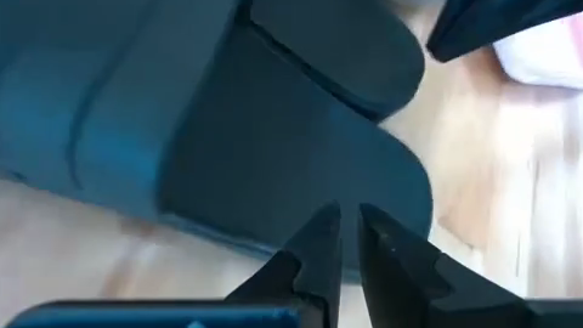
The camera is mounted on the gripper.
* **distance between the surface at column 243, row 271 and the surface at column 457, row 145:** 169mm
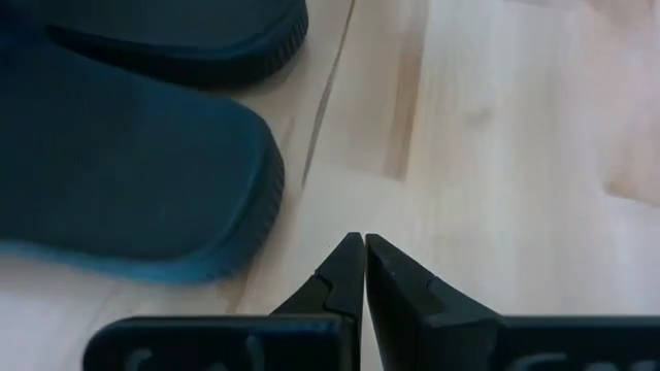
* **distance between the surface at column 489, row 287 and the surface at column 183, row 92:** 145mm
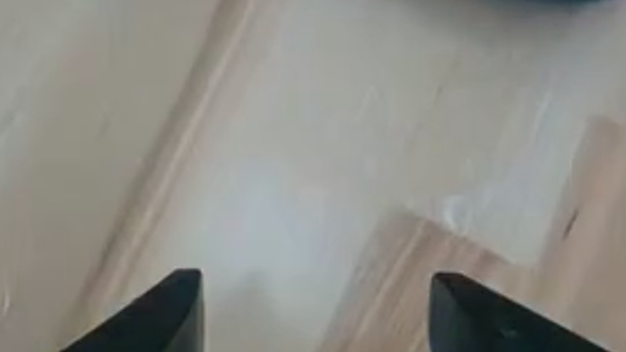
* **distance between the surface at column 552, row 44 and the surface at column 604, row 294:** 69mm
